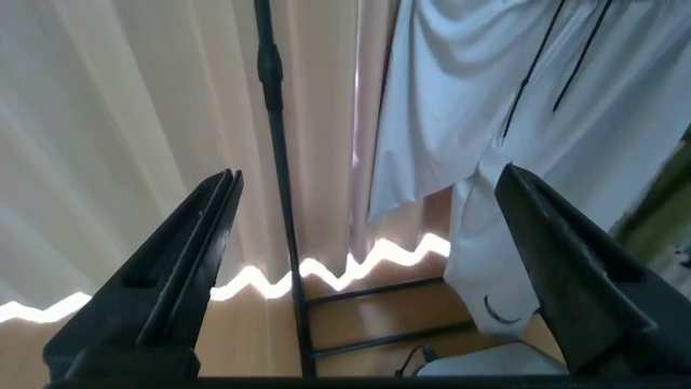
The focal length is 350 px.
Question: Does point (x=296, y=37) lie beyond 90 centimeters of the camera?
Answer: no

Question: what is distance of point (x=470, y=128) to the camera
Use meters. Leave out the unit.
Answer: 0.652

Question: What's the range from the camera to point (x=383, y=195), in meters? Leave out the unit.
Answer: 0.959

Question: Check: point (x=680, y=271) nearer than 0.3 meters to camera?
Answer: no

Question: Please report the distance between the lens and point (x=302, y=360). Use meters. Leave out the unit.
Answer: 1.050

